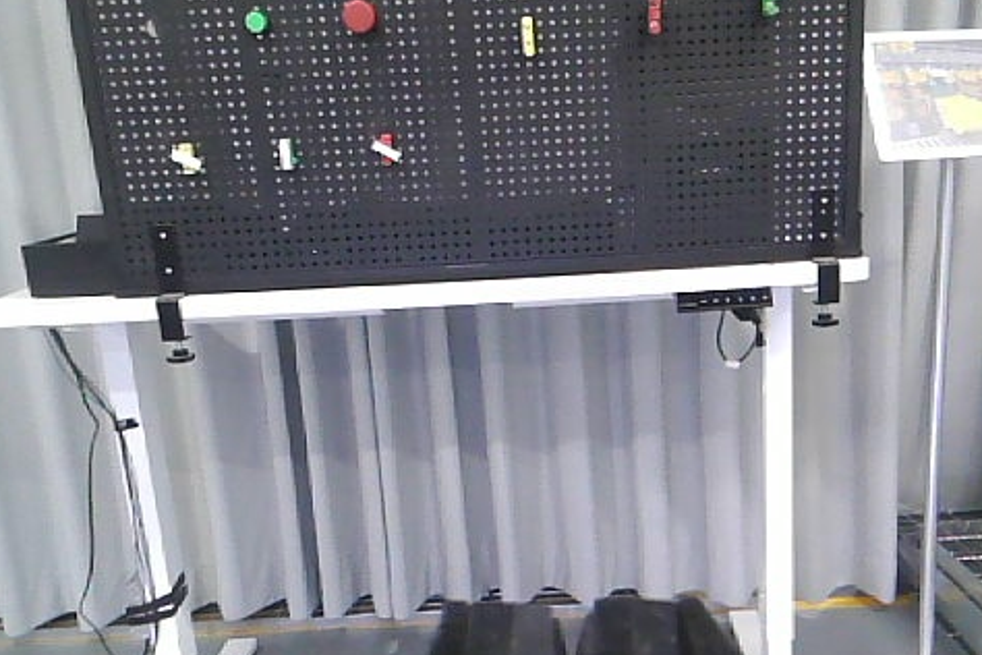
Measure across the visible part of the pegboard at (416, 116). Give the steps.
Physical size ≈ 96.8 cm
Endpoints: (90, 116), (858, 116)
Size in pixels = 858 − 90 = 768 px
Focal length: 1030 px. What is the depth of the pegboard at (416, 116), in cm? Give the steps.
Distance = focal length × physical size ÷ size in pixels = 1030 × 96.8 ÷ 768 = 129.8 cm
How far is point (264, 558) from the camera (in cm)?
223.4
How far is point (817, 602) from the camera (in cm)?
225.9
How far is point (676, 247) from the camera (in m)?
1.368
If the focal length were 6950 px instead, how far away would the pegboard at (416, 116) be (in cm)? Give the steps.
Distance = focal length × physical size ÷ size in pixels = 6950 × 96.8 ÷ 768 = 876.0 cm
